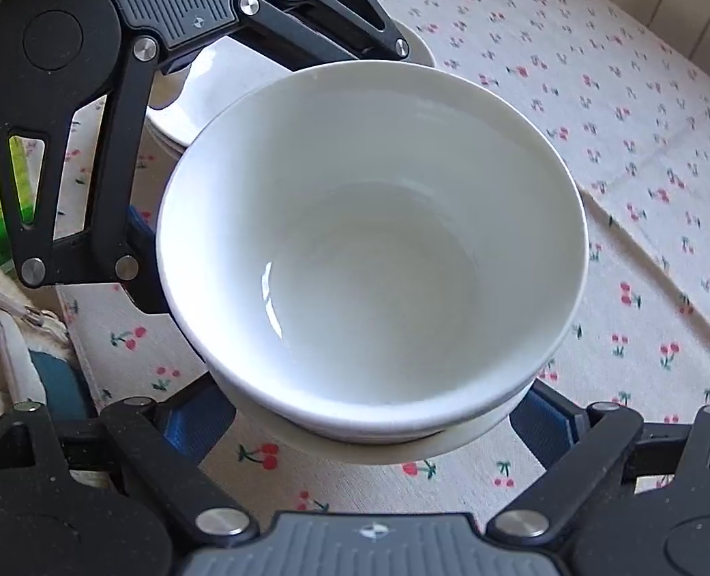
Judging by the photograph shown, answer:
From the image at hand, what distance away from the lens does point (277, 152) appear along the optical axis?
0.142 meters

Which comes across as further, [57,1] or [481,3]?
[481,3]

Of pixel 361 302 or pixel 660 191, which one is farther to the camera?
pixel 660 191

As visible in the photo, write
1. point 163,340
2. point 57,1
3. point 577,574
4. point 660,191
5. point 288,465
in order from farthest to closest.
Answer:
point 660,191
point 163,340
point 288,465
point 57,1
point 577,574

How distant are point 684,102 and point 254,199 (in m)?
0.430

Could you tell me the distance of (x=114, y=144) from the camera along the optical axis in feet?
0.416

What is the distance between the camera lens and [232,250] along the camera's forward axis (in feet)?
0.455

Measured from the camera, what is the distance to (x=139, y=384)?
0.725ft

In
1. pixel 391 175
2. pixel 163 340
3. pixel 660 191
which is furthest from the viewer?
pixel 660 191

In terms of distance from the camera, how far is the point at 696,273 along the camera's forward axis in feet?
0.903

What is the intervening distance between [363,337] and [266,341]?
28 mm

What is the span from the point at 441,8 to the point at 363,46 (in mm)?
297

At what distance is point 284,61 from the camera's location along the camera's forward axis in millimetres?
168

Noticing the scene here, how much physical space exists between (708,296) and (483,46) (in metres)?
0.270

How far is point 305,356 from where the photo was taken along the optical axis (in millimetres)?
142

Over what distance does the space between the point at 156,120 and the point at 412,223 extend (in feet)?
0.619

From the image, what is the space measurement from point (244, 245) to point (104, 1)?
0.278 feet

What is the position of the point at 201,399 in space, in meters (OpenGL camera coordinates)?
(-0.036, -0.026, -0.113)

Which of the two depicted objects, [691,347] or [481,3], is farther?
[481,3]

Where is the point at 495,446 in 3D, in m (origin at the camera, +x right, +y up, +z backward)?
(0.063, -0.073, -0.218)

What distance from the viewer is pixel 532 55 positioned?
38.5 cm

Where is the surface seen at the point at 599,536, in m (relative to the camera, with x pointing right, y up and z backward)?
(0.029, -0.031, -0.052)

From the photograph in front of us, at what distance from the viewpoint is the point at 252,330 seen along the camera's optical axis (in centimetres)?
13.6
